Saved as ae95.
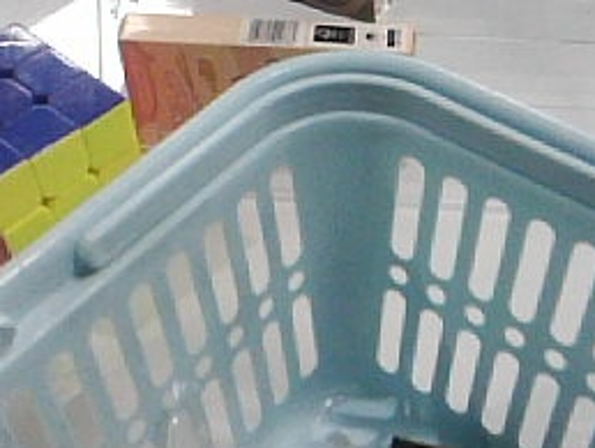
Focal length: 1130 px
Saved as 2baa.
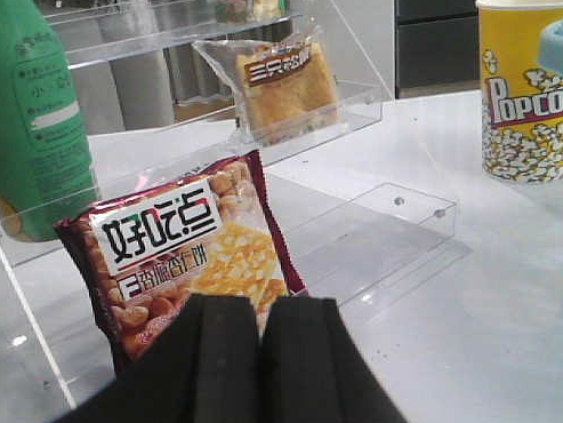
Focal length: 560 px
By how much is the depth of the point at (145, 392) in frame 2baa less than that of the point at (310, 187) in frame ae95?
0.369 metres
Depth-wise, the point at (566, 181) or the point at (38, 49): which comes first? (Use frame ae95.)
The point at (566, 181)
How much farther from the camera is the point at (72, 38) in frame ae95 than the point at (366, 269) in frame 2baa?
0.272 metres
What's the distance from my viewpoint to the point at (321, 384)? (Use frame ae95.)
0.530 metres
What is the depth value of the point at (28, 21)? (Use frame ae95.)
0.756 metres
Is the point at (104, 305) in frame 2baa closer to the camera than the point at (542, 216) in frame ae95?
Yes
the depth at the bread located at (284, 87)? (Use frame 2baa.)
0.447 metres
